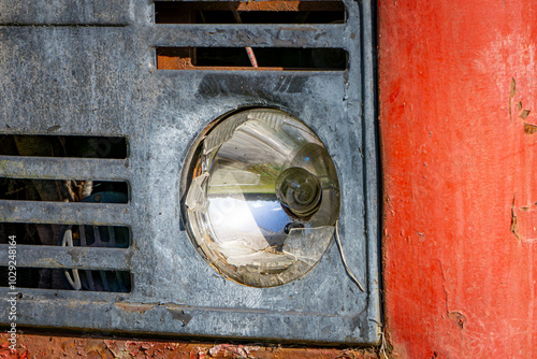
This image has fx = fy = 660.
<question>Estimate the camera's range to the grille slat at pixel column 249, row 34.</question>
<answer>Seen from the camera, the grille slat at pixel column 249, row 34 lies at a depth of 63.7 cm.</answer>
